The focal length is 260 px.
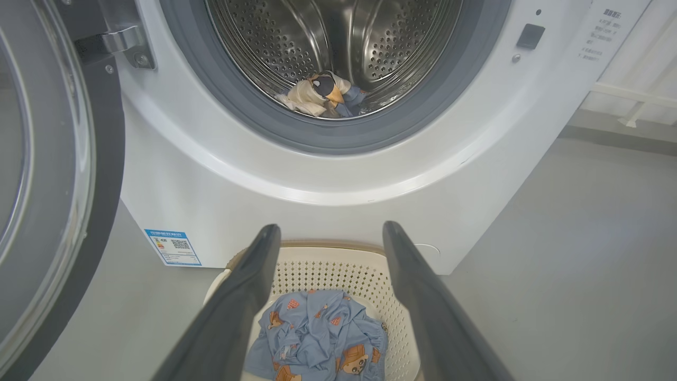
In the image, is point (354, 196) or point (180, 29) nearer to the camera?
point (180, 29)

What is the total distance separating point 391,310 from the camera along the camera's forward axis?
0.423 metres

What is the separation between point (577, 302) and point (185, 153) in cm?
79.4

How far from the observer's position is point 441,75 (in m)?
0.290

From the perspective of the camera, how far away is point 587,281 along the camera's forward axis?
1.915 feet

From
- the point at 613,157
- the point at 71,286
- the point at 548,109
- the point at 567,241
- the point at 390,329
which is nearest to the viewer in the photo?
the point at 71,286

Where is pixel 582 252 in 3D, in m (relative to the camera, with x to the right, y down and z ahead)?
(0.639, 0.168, 0.651)

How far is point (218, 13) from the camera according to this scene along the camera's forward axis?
10.67 inches

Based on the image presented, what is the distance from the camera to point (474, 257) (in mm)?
600

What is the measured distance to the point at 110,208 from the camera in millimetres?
234

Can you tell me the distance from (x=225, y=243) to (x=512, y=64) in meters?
0.466

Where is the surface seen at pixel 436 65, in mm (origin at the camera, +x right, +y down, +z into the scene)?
(114, -138, 293)

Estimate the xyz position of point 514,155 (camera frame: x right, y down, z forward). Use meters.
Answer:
(0.230, -0.041, 0.332)

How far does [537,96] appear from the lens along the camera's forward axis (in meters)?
0.279

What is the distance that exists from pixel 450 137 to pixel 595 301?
572 millimetres

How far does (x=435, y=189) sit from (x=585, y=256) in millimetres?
593

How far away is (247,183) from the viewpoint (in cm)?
35.4

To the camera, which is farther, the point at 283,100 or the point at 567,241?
the point at 567,241

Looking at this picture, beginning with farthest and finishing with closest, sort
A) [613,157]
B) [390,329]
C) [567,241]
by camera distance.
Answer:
[613,157]
[567,241]
[390,329]

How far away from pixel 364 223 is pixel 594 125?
1.436 meters

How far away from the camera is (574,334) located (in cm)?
48.6

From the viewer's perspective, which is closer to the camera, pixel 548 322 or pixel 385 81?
pixel 385 81

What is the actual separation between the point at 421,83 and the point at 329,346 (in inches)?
15.62
